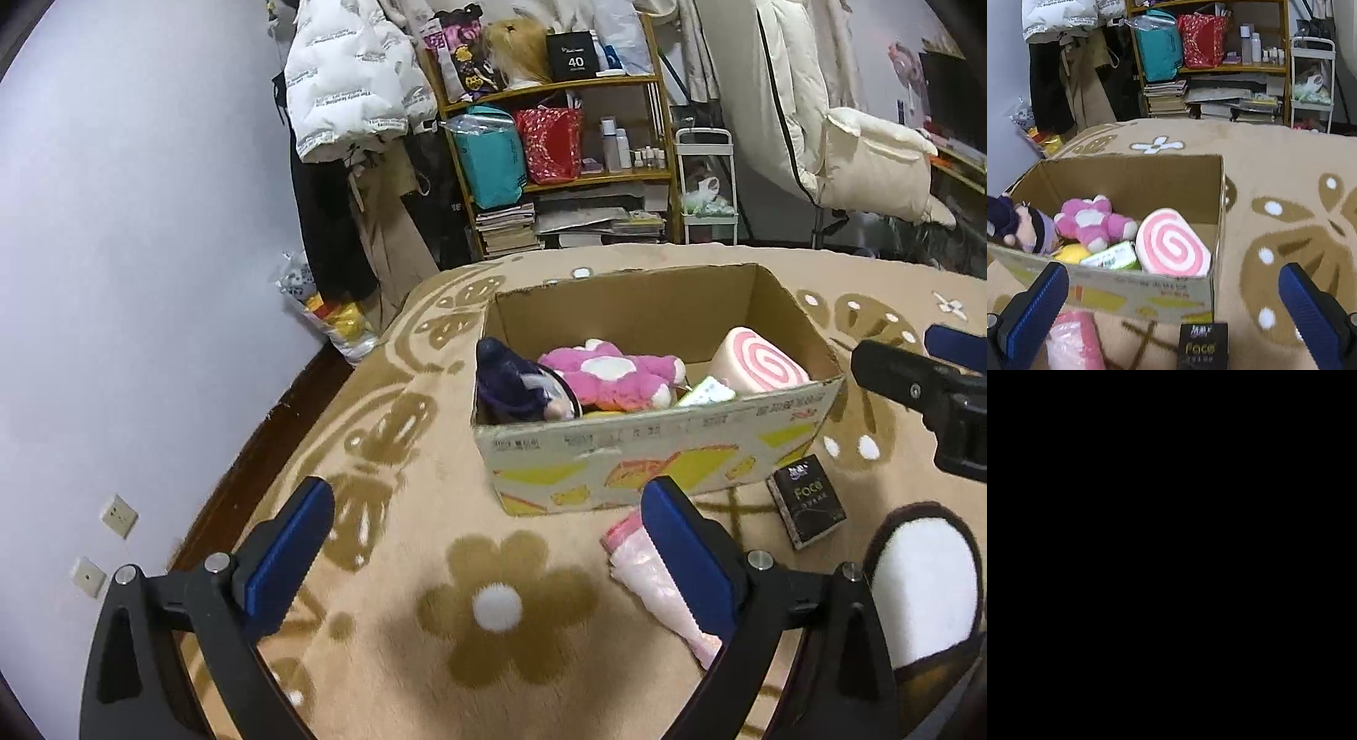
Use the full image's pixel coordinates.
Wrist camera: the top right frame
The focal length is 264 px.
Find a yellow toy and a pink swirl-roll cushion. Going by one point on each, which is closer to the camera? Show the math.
Yellow toy: pixel (1072, 252), depth ≈ 27.6 cm
Pink swirl-roll cushion: pixel (1172, 245), depth ≈ 22.4 cm
Depths: 22.4 < 27.6
Closer: pink swirl-roll cushion
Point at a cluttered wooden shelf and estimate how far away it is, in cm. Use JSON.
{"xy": [1209, 44], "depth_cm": 100.9}
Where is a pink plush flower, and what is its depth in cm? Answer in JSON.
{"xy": [1093, 223], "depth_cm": 28.7}
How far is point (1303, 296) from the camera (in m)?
0.082
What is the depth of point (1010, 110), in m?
1.071
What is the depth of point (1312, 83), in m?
0.965
